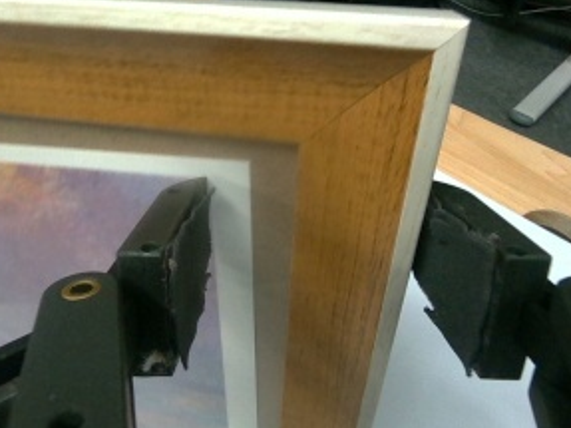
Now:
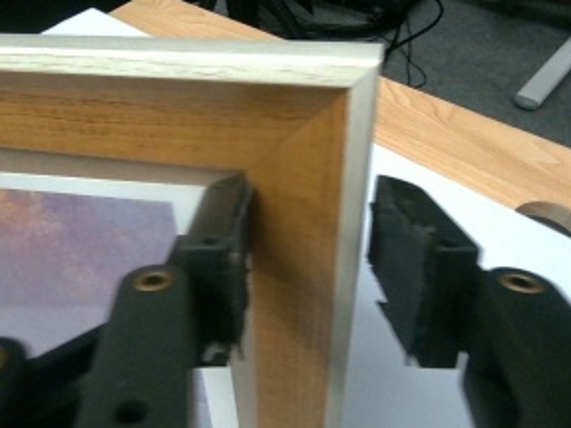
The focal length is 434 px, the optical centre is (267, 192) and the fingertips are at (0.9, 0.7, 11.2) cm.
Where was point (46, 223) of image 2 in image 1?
[61, 203]
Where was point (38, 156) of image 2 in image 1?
[59, 126]
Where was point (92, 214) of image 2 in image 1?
[116, 192]
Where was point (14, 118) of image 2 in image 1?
[38, 81]
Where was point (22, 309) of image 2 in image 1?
[26, 299]
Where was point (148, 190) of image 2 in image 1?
[185, 165]
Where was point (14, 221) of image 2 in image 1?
[23, 201]
